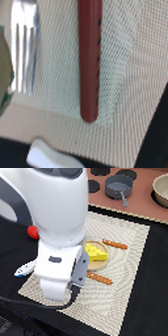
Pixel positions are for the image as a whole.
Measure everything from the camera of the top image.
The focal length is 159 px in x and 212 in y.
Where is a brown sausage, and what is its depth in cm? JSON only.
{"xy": [89, 59], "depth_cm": 14.8}
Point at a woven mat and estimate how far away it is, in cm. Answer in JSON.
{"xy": [131, 86], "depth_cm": 17.2}
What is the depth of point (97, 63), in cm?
15.3
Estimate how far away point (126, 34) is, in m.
0.152
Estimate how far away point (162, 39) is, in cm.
15.5
